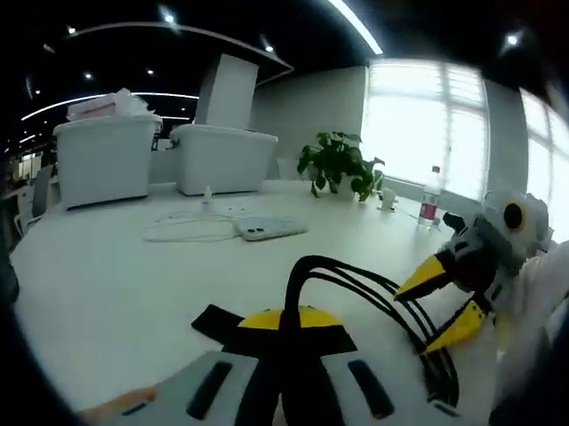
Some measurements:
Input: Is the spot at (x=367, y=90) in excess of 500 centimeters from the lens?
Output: no
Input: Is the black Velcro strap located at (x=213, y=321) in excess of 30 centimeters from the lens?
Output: no
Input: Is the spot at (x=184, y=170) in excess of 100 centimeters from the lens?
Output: no
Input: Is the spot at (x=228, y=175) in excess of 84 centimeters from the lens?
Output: no
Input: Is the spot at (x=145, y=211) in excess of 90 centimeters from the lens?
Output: no
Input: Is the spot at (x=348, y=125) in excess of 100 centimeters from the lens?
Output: yes
